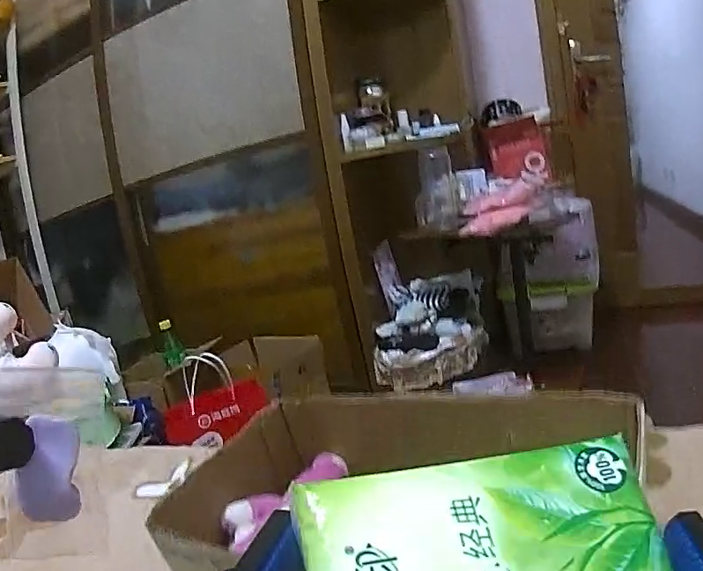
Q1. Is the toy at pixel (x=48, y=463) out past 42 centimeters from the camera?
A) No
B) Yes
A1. A) No

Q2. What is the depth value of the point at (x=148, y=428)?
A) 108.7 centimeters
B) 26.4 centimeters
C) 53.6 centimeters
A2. A) 108.7 centimeters

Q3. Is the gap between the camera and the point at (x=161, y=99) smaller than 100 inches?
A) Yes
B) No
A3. A) Yes

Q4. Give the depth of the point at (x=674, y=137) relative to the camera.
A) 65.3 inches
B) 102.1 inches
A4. A) 65.3 inches

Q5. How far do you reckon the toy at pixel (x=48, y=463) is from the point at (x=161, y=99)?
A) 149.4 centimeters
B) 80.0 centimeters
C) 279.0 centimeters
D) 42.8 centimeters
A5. A) 149.4 centimeters

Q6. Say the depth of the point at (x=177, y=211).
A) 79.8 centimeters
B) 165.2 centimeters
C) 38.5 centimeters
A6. B) 165.2 centimeters

